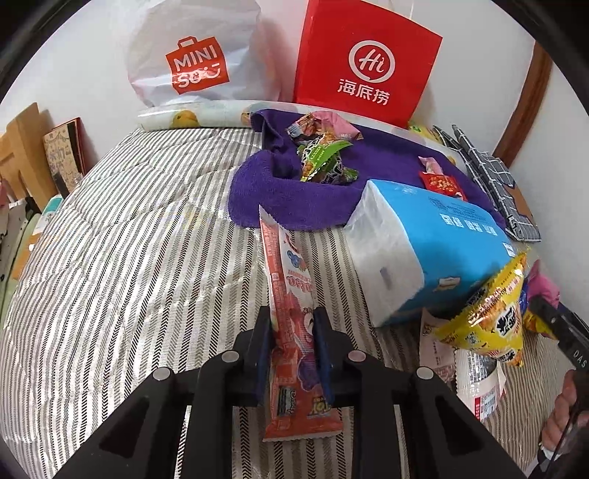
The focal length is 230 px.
Give an estimate of the distance between point (161, 157) and point (360, 98).
[a] 0.043 m
[b] 0.169 m
[c] 0.086 m
[d] 0.334 m
Answer:
d
How far from point (218, 241) is point (417, 252)?
[a] 0.129 m
[b] 0.208 m
Answer:
a
What's the distance to point (417, 252) from the camera position?
[a] 0.168 m
[b] 0.058 m
[c] 0.099 m
[d] 0.288 m
Answer:
c
distance camera point (218, 241)
[a] 0.157 m
[b] 0.228 m
Answer:
a
How far is point (360, 98) from me, looking through this camera?
[a] 0.315 m
[b] 0.173 m
Answer:
a
Need depth of point (246, 240) from the camera.
[a] 0.162 m
[b] 0.086 m
Answer:
a
Which is closest to the camera between point (161, 157) and point (430, 337)?
[a] point (430, 337)
[b] point (161, 157)
Answer:
a
